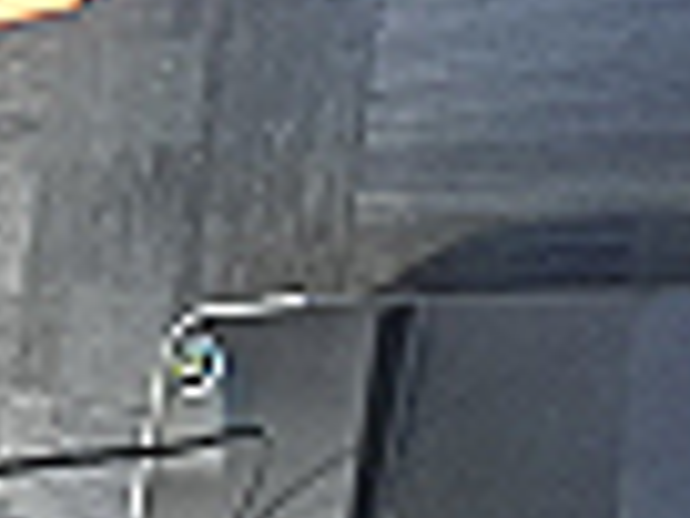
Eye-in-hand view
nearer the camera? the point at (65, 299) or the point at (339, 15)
point at (339, 15)
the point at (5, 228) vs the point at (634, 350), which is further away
point at (5, 228)
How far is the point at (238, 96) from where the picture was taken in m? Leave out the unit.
1.22
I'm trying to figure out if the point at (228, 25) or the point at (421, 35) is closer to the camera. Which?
point at (421, 35)
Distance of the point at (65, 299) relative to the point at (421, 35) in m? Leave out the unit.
0.66
